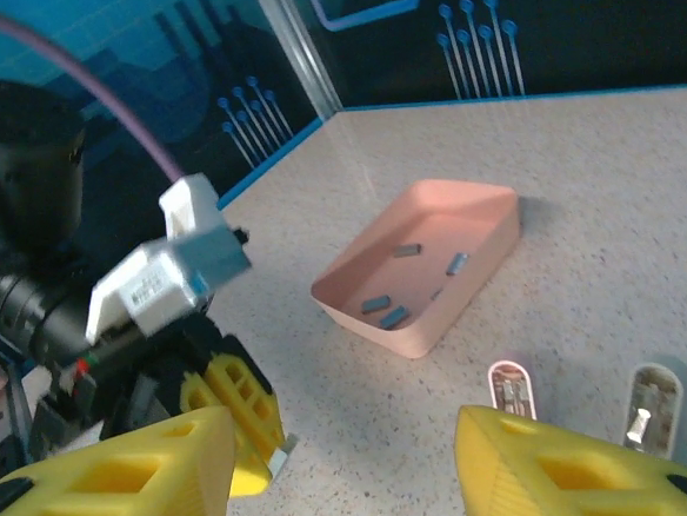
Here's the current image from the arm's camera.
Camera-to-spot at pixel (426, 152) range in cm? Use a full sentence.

From the viewpoint of this photo, the spot at pixel (426, 152) is 62.9 centimetres away.

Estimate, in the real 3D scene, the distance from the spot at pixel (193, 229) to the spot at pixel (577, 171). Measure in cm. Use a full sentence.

The distance separating the spot at pixel (193, 229) and the spot at pixel (577, 171) is roughly 40.2 centimetres.

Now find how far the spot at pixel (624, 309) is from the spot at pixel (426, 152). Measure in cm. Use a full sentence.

The direct distance between the spot at pixel (426, 152) and the spot at pixel (624, 309) works out to 36.4 centimetres.

